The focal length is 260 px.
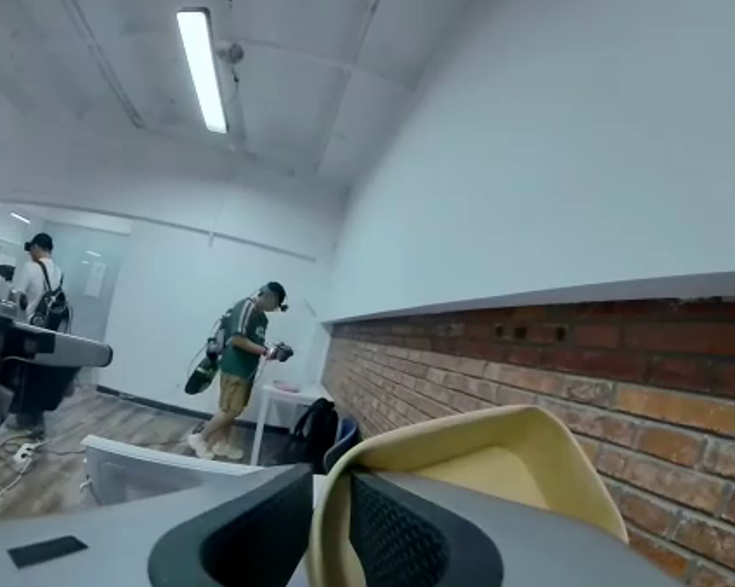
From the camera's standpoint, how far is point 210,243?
2673mm

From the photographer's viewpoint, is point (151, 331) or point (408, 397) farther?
point (151, 331)

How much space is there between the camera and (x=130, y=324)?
2266 millimetres

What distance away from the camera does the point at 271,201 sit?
9.631ft

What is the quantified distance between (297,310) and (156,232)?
75.21 inches

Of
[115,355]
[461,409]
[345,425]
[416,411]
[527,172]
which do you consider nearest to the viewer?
[527,172]

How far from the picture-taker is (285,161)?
3.00m

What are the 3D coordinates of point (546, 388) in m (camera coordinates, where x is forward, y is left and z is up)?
(0.521, -0.419, -0.204)

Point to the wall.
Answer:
(621, 151)

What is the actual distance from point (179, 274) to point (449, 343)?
114.58 inches

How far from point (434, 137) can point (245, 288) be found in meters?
2.38

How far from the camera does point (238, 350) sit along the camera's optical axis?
1.92m

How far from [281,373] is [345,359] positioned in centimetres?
108.6

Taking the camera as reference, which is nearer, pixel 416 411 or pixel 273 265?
pixel 416 411

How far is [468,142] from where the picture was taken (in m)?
0.87

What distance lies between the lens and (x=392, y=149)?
1.81 metres

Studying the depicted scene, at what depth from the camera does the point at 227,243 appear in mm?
2735

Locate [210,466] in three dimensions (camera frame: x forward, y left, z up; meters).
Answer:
(0.311, 0.245, -0.268)
